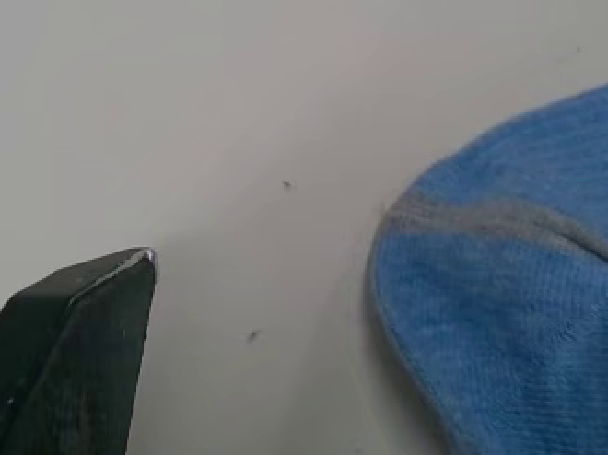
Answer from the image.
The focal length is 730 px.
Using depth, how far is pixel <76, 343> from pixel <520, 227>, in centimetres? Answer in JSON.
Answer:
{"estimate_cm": 6.9}
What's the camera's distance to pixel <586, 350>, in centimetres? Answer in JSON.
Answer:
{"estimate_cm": 10.1}
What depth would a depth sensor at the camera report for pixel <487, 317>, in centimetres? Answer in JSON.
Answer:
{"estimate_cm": 10.8}
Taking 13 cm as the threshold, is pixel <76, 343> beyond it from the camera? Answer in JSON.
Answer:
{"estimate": false}
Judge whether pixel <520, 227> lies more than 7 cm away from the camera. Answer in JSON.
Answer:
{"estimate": true}
